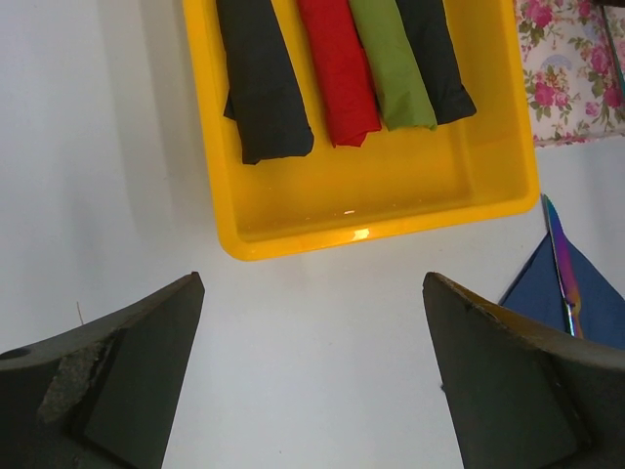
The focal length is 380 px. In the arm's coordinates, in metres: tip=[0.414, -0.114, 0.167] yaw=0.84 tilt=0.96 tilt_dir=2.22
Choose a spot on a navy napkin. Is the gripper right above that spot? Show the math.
Navy napkin: pixel (532, 297)
Going straight down, the gripper lands at: (262, 271)
Error right in the image ~ 0.263 m
Error up in the image ~ -0.029 m
Image right, in the arm's axes = (cos(yaw), sin(yaw)) = (cos(0.84), sin(0.84)) = (0.667, 0.745)
Image up, in the arm's axes = (-sin(yaw), cos(yaw)) = (-0.745, 0.667)
Move = error right * image right + error up * image up = 0.263 * (0.667, 0.745) + (-0.029) * (-0.745, 0.667) = (0.197, 0.177) m
Goal = tip + move = (0.414, -0.114) + (0.197, 0.177) = (0.611, 0.063) m
Distance to move = sqrt(0.197**2 + 0.177**2) = 0.265 m
Lined up (within 0.02 m)? 0.265 >= 0.02, so no
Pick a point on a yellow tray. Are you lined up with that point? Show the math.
Yellow tray: pixel (413, 180)
Going straight down, the gripper lands at: (262, 271)
Error right in the image ~ 0.132 m
Error up in the image ~ 0.078 m
Image right, in the arm's axes = (cos(yaw), sin(yaw)) = (cos(0.84), sin(0.84)) = (0.667, 0.745)
Image up, in the arm's axes = (-sin(yaw), cos(yaw)) = (-0.745, 0.667)
Move = error right * image right + error up * image up = 0.132 * (0.667, 0.745) + 0.078 * (-0.745, 0.667) = (0.030, 0.150) m
Goal = tip + move = (0.414, -0.114) + (0.030, 0.150) = (0.444, 0.036) m
Distance to move = sqrt(0.030**2 + 0.150**2) = 0.153 m
Lined up (within 0.02 m)? 0.153 >= 0.02, so no
